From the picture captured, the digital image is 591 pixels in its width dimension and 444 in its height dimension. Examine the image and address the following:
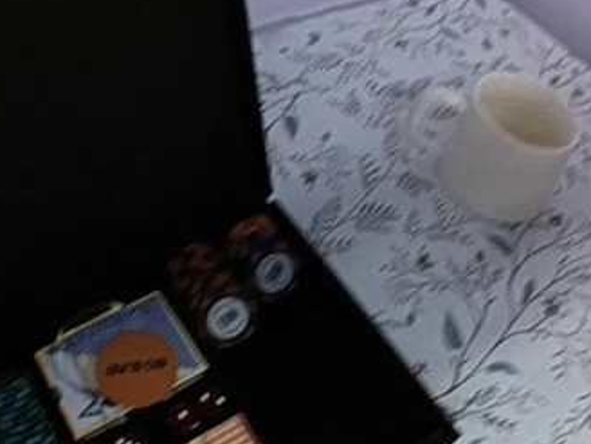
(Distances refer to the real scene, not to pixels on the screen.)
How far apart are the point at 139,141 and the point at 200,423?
0.17 meters

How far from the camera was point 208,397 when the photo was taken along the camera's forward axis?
35.0 cm

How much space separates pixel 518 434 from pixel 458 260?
5.51 inches

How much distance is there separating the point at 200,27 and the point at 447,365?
0.885 feet

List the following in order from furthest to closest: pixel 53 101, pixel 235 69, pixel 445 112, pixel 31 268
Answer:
pixel 445 112
pixel 235 69
pixel 31 268
pixel 53 101

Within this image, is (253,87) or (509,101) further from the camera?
(509,101)

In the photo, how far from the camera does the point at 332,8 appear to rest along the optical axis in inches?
25.64

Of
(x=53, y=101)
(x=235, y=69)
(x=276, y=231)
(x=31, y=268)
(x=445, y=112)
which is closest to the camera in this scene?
(x=53, y=101)

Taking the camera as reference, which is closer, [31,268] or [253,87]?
[31,268]

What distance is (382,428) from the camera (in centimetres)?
35.1

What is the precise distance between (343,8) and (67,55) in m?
0.41

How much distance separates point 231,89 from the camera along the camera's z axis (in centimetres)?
37.9

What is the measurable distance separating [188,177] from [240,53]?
86 millimetres

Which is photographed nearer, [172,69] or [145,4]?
[145,4]

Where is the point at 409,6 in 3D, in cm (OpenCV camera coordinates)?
(13.1, -25.0, 67.4)

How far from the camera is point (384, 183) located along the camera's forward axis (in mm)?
497

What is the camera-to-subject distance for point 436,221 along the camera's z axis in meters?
0.48

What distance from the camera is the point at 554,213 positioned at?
500 mm

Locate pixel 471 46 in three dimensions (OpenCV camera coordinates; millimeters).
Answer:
(191, -195, 639)

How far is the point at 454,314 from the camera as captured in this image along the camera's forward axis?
0.43 meters

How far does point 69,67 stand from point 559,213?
0.40 m

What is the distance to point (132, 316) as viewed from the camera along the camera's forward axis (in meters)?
0.37

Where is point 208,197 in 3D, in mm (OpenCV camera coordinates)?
(-58, -16, 405)
